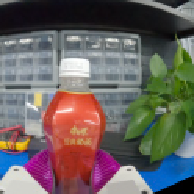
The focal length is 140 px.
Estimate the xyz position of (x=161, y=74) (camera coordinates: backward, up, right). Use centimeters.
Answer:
(-31.8, 5.5, 16.9)

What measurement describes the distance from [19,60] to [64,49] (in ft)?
0.519

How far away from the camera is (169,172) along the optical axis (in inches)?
11.05

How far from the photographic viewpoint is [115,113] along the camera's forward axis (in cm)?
47.9

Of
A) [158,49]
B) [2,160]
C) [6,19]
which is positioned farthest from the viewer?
[158,49]

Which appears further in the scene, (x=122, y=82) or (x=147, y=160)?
(x=122, y=82)

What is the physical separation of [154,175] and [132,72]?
0.334m

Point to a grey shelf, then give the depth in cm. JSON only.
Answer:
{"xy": [52, 14], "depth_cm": 38.0}

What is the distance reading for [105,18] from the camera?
1.431 feet

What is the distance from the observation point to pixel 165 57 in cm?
65.1

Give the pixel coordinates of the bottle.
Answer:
[74,136]

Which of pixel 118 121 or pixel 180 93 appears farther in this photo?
pixel 118 121

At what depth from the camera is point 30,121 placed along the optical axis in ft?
1.196

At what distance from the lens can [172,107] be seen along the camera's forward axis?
0.836 feet

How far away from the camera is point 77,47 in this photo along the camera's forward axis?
0.409 metres

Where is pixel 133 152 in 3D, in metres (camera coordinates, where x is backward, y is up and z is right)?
(-0.303, -0.132, 0.093)

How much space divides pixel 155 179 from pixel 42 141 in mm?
326

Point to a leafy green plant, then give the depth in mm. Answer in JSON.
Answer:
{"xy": [187, 102], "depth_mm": 216}

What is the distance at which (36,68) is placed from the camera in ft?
1.321

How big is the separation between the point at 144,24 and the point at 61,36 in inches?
13.32
